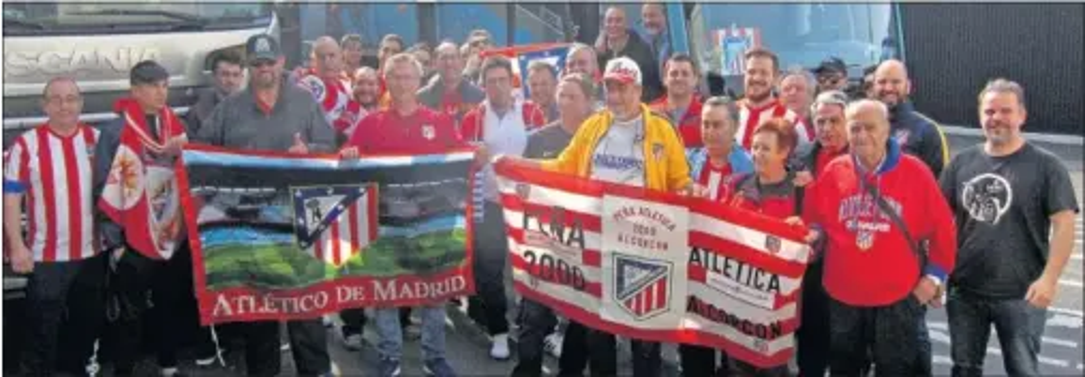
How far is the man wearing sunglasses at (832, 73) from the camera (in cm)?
763.3
